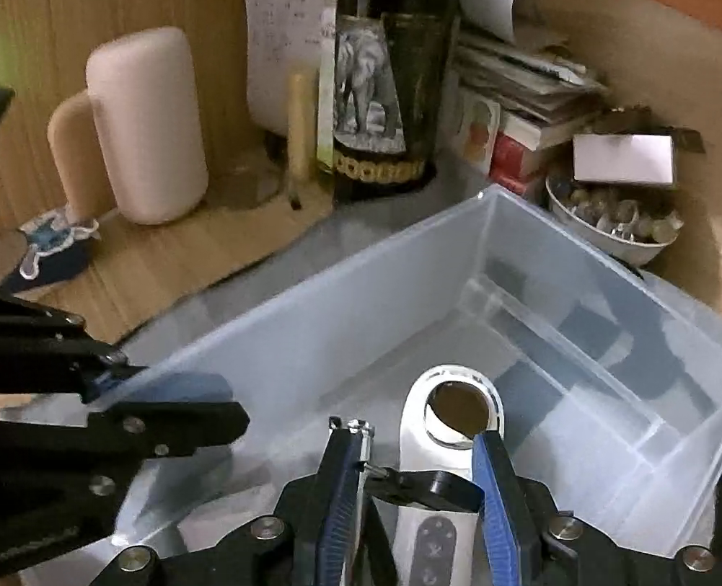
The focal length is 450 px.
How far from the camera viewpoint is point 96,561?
148 mm

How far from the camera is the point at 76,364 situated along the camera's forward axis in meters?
0.13

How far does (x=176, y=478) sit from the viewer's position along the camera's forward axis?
0.18 m

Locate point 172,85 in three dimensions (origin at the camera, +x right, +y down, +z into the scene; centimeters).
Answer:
(-13.6, -14.9, 27.4)

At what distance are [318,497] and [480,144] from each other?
0.904 ft

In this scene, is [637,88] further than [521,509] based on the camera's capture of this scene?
Yes

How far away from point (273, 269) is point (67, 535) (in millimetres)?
216

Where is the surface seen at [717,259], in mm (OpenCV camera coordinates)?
(287, -36, 278)

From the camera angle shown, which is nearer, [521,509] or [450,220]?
[521,509]

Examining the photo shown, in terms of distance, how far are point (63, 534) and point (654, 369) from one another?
0.23 meters

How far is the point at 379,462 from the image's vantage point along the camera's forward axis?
19.0 cm

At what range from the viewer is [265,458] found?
192 millimetres

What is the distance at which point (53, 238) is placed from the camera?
0.28m

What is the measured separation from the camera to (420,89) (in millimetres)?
243

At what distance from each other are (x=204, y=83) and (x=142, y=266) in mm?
171

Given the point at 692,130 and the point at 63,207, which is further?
the point at 63,207

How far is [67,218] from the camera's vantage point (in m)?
0.30
